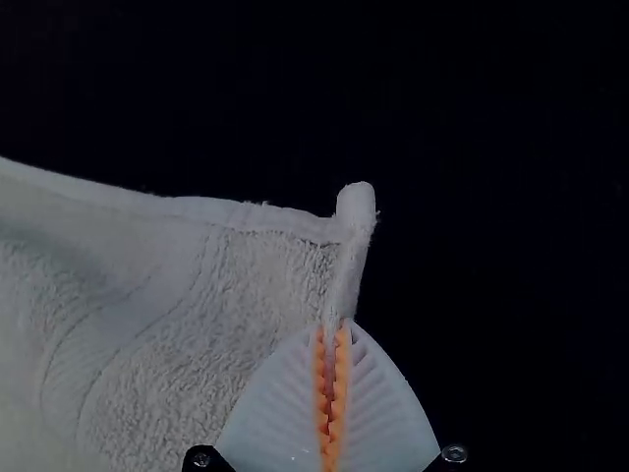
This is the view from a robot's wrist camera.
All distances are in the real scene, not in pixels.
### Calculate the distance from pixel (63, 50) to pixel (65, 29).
About 2.1 cm.

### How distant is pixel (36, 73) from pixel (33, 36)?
Looks like 4.3 cm.

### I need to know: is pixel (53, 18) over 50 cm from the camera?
No.

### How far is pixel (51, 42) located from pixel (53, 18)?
That's roughly 2.8 cm.

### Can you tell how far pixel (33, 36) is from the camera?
Close to 29.2 cm.

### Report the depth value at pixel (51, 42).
Depth: 28.2 cm.

